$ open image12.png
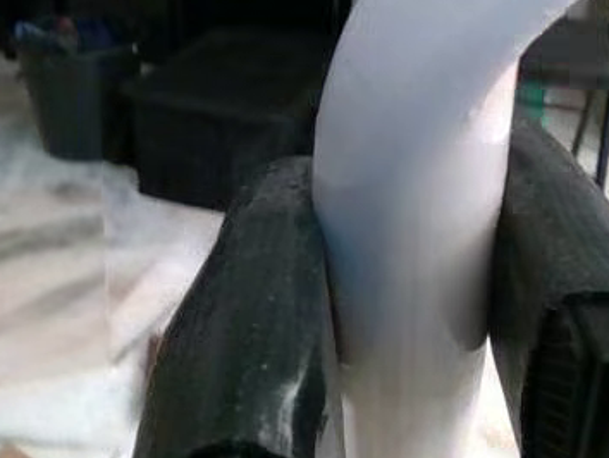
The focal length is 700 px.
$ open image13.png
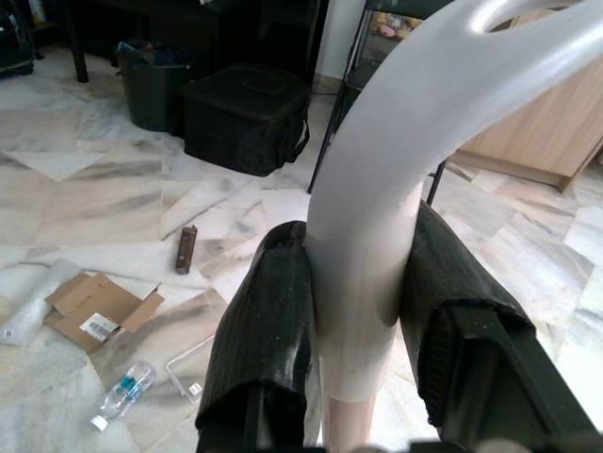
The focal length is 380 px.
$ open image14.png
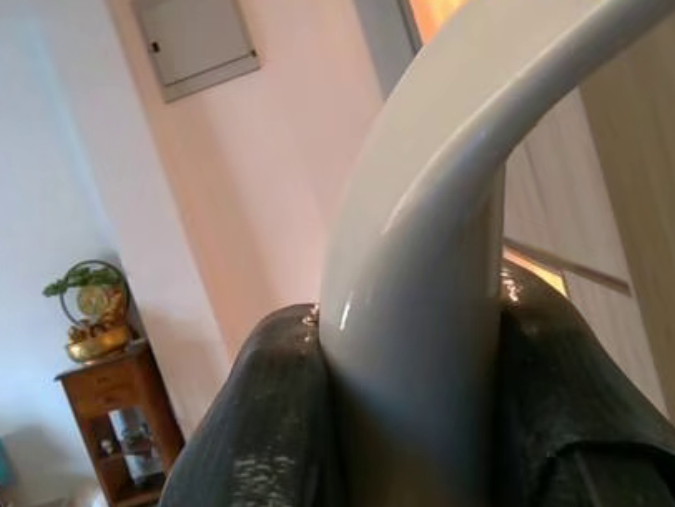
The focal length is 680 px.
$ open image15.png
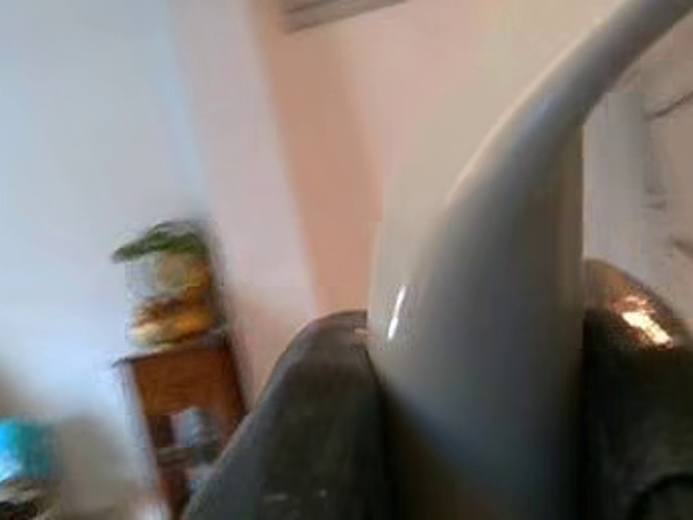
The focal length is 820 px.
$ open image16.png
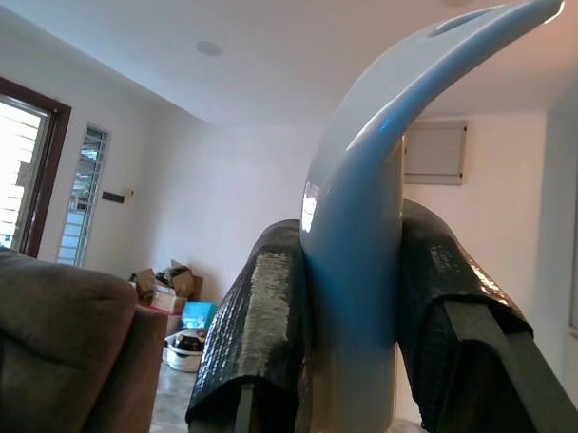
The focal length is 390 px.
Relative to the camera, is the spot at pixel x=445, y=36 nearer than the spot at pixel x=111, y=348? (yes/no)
yes

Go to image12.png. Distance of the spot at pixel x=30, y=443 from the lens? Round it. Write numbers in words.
ninety-two centimetres

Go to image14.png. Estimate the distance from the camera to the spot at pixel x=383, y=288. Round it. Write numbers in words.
seven centimetres

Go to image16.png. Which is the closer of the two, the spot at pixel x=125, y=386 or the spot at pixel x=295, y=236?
the spot at pixel x=295, y=236

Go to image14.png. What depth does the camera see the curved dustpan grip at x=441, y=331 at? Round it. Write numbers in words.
seven centimetres

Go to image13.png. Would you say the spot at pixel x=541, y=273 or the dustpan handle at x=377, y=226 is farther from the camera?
the spot at pixel x=541, y=273

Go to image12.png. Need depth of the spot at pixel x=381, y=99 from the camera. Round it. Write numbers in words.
six centimetres

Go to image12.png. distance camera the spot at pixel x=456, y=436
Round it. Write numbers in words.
ten centimetres

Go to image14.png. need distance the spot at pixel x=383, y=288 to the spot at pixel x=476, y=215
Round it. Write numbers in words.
one centimetre

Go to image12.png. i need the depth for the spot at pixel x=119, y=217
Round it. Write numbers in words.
one hundred thirty-three centimetres

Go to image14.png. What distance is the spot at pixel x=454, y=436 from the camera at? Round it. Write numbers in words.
seven centimetres

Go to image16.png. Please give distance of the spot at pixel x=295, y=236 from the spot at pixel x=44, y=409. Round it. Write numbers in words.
one hundred one centimetres

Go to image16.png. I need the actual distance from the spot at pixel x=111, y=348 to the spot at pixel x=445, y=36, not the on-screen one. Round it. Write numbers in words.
ninety-eight centimetres

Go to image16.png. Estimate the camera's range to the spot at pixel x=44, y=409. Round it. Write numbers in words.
eighty-four centimetres

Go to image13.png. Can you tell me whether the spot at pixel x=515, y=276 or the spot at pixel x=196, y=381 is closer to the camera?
the spot at pixel x=196, y=381

